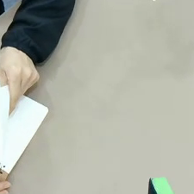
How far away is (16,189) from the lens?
0.513m

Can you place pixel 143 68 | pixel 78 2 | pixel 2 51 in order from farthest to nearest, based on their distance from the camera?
pixel 78 2
pixel 143 68
pixel 2 51

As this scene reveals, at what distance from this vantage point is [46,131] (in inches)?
21.86

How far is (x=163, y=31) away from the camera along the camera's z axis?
25.79 inches

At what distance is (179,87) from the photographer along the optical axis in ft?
2.008

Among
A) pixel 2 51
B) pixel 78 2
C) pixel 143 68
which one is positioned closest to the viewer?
pixel 2 51

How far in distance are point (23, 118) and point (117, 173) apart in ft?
0.647

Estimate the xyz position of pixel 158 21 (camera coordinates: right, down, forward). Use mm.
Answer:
(137, -163, 664)

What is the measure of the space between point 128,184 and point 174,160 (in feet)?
0.318

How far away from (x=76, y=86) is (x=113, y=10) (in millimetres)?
196

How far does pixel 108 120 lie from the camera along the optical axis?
22.60 inches

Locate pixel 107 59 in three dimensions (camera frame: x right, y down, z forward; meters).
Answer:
(0.022, -0.075, 0.618)

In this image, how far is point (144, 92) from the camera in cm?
60.0

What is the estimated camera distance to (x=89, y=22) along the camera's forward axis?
25.40 inches

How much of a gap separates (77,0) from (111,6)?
0.252ft

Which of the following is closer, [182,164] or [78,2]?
[182,164]

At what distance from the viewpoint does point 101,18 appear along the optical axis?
0.652 m

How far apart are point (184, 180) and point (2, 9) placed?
2.026 ft

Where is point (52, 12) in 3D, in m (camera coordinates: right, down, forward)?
(-0.081, -0.162, 0.580)

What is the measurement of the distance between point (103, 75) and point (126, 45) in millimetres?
84

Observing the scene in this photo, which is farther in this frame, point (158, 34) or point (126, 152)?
point (158, 34)

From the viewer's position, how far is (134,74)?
612 millimetres
